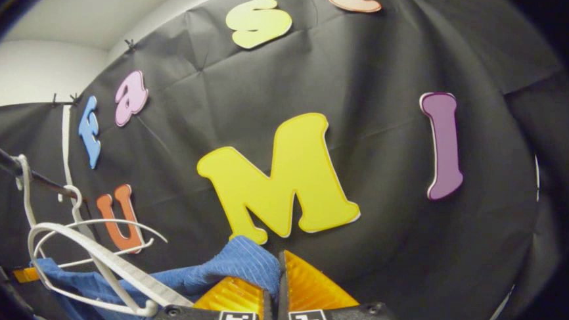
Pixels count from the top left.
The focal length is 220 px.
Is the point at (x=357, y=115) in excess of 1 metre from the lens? no
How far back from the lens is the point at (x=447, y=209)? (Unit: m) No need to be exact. It's roughly 0.39 metres from the lens.
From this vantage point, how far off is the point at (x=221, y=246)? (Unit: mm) Its depth is about 500 millimetres.
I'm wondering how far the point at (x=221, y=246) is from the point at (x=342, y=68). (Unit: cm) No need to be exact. 60 centimetres or so.
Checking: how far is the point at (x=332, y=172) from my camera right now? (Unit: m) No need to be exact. Maybe 0.45 metres.
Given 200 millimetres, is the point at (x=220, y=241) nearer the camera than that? no
